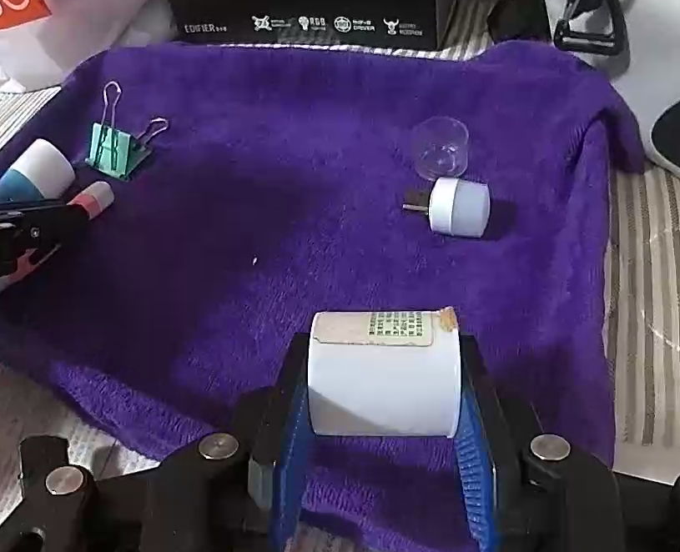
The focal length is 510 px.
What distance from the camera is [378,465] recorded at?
163 mm

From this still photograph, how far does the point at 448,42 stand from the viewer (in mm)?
318

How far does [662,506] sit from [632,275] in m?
0.15

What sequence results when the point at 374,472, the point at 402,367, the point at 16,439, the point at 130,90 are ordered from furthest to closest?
the point at 130,90, the point at 16,439, the point at 374,472, the point at 402,367

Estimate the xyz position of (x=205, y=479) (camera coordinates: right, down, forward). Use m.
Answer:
(-0.021, 0.032, 0.075)

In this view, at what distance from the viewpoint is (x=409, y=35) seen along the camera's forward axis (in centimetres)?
30.8

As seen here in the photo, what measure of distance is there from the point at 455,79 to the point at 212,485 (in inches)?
8.69

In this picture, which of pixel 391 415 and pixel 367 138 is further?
pixel 367 138

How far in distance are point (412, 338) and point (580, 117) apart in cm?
15.4

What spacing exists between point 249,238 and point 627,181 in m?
0.19

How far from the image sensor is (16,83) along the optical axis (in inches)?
14.82

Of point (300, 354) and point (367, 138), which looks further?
point (367, 138)

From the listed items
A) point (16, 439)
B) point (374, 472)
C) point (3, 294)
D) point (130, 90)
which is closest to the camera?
point (374, 472)

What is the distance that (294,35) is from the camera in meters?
0.34

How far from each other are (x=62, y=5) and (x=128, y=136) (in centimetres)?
14.8

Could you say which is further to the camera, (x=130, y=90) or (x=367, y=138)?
(x=130, y=90)

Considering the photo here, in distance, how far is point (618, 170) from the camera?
22.7 cm

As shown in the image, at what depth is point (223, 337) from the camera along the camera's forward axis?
202 millimetres

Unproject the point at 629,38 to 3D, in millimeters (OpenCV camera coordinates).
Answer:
(124, -100, 178)

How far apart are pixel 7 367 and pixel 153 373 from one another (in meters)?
0.09

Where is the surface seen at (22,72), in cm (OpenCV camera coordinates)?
(-28.2, -16.5, 35.9)

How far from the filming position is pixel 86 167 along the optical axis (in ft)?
0.94

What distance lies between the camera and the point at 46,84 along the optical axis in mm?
373
